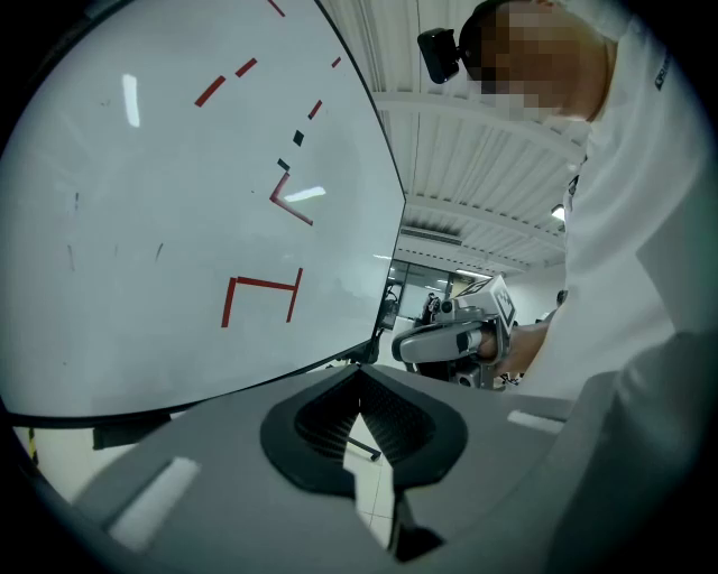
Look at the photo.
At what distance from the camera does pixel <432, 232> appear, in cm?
341.2 cm from the camera.
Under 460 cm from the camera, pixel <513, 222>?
yes
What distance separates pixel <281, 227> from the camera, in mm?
The camera is 280 mm from pixel <281, 227>.
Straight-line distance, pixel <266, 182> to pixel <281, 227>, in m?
Somewhere around 0.081 m.
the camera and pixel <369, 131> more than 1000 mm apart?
no
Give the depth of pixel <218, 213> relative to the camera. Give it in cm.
Roughly 17.8 cm from the viewpoint.
